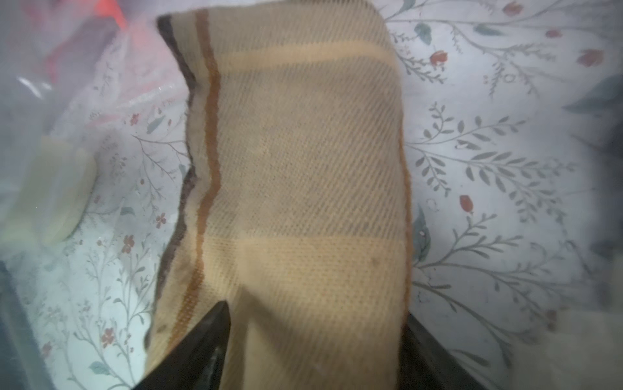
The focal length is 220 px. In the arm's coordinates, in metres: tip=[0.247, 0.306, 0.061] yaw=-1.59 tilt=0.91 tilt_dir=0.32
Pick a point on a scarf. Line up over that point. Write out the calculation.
Scarf: pixel (297, 168)
Going straight down, the gripper lands at: (309, 316)
Offset right in the picture ~ 0.002 m
Offset up in the picture ~ 0.056 m
Picture right, in the arm's axes = (cos(yaw), sin(yaw)) = (cos(-1.59), sin(-1.59)) = (-0.019, -1.000)
Picture up, in the arm's axes = (-sin(yaw), cos(yaw)) = (1.000, -0.019)
Move = offset right * picture right + offset up * picture up = 0.002 * (-0.019, -1.000) + 0.056 * (1.000, -0.019) = (0.056, -0.003) m
Target = tip + move = (0.247, 0.306) + (0.056, -0.003) = (0.303, 0.303) m
Length of the move = sqrt(0.056**2 + (-0.003)**2) = 0.056 m
Lined up before the move (within 0.02 m)? 0.056 >= 0.02, so no
